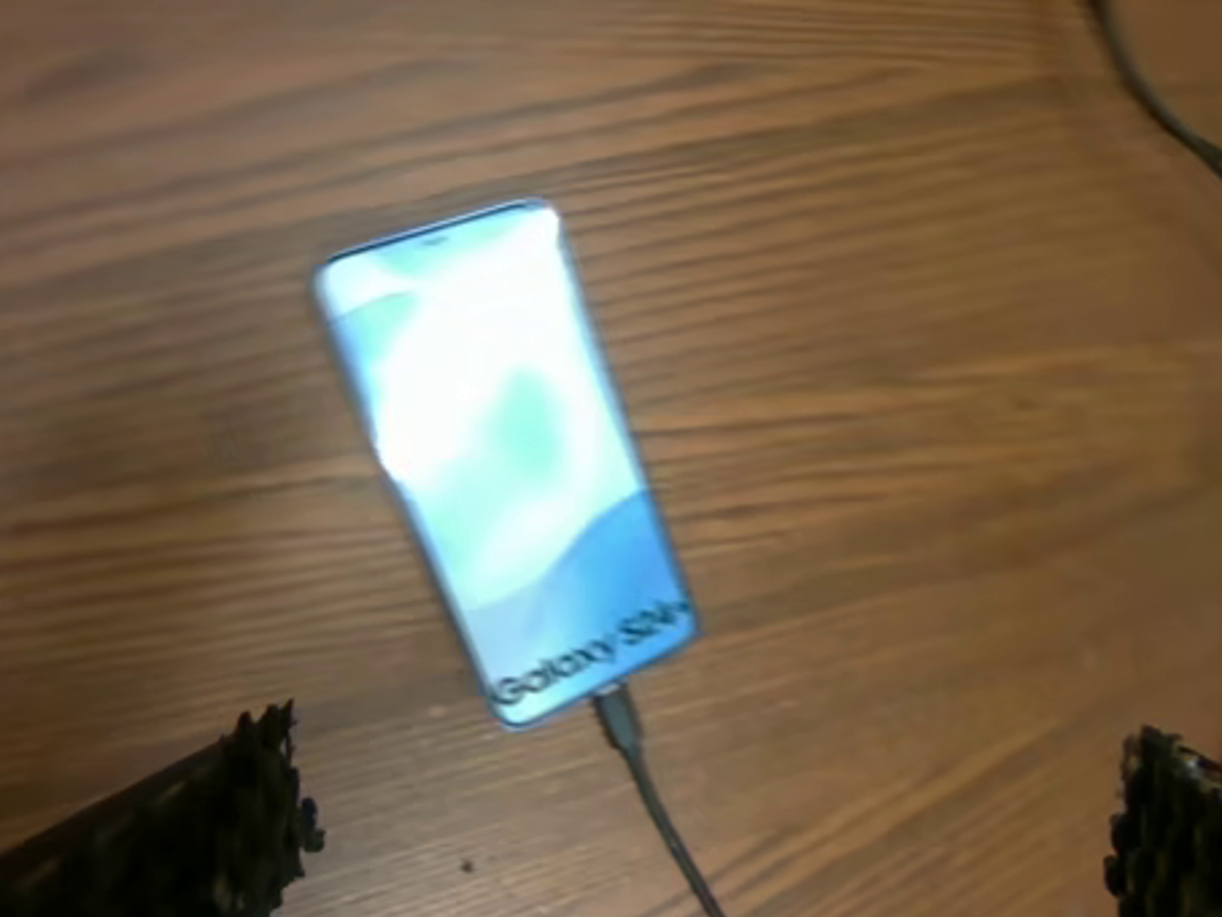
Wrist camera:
Prompt: Could you tell me how long the phone is in the real world? I need it in cm. Answer in JSON.
Response: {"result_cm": 15.6}

Prompt: Determine whether the phone is wider than 20 cm. Answer in JSON.
Response: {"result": false}

Prompt: If I'm looking through this camera, how far away is the phone? I need it in cm. Answer in JSON.
Response: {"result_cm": 26.8}

